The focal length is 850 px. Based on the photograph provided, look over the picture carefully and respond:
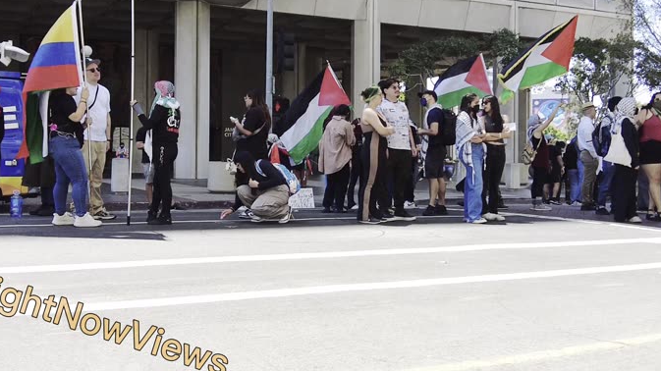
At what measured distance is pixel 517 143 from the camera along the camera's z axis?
3287 cm

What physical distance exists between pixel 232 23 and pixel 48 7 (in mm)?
6417

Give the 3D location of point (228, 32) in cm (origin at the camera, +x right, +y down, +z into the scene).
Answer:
(-401, -600, 3298)

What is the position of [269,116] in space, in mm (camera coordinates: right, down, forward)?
(-828, -945, 11486)

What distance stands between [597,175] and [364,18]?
1383 cm

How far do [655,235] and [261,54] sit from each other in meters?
29.0

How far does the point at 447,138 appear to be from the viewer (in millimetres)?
12757

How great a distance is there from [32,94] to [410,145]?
495 centimetres

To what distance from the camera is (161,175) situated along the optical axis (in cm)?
1065

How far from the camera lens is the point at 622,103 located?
40.3 ft

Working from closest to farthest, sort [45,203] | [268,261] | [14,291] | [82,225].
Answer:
[14,291] < [268,261] < [82,225] < [45,203]

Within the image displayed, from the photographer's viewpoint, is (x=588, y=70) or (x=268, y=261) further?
(x=588, y=70)

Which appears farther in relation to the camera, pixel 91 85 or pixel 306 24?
pixel 306 24

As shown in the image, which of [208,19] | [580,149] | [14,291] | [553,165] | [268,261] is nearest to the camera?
[14,291]

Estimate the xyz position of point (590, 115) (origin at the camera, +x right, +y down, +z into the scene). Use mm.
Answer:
(4682, -1265, 15110)

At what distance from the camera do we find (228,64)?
37833 millimetres

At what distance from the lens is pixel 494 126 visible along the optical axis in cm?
1164

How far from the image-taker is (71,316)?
5.07m

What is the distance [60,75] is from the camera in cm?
1001

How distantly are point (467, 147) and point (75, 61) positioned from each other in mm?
5222

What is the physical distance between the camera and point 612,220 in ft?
42.4

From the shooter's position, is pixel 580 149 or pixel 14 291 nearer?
pixel 14 291

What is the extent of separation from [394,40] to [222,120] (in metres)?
9.65
